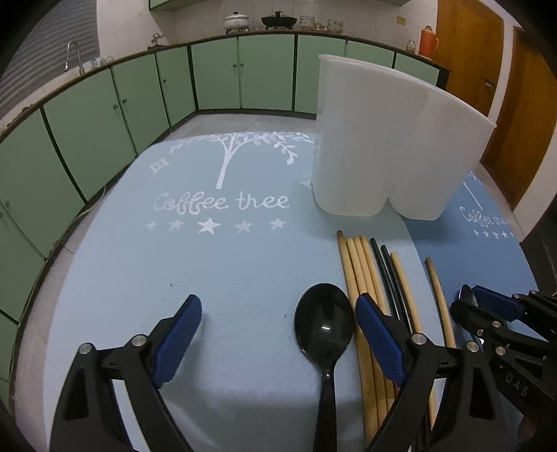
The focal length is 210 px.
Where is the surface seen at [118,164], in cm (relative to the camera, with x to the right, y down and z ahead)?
(-102.7, -46.1, 102.8)

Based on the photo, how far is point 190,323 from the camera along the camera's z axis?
96mm

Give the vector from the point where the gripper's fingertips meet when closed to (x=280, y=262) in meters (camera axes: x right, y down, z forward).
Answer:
(0.002, -0.017, 0.017)

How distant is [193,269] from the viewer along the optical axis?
0.464ft

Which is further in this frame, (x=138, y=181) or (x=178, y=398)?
(x=138, y=181)

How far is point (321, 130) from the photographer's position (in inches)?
5.40

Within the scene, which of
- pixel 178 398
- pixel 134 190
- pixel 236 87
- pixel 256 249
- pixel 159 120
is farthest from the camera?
pixel 236 87

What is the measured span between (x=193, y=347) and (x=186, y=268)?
0.186ft

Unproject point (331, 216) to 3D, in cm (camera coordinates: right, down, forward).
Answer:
(4.5, -1.7, 17.5)

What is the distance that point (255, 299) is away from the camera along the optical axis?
130 millimetres

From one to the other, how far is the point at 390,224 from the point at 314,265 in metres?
0.085

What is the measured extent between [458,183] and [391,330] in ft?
0.513

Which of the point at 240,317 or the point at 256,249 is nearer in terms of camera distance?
the point at 240,317

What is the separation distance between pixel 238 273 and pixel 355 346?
0.090 m

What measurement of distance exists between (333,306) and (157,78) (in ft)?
5.862

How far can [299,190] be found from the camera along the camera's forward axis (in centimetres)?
19.4

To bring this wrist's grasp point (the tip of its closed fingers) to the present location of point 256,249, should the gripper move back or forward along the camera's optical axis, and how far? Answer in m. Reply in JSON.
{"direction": "forward", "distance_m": 0.023}

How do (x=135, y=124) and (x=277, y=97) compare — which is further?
(x=277, y=97)

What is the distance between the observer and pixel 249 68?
131.5cm

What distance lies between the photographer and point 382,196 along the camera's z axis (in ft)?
0.530

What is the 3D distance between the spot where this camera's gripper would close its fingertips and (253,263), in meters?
0.028

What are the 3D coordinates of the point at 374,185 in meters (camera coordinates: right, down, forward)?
(0.072, -0.038, 0.147)

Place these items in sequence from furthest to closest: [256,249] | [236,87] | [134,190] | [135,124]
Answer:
[236,87] → [135,124] → [134,190] → [256,249]

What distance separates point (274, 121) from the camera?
4.999ft

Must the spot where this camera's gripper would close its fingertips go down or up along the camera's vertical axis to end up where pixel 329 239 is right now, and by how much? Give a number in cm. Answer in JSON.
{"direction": "up", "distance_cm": 3.3}

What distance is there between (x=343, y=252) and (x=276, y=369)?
0.303 ft

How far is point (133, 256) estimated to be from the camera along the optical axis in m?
0.146
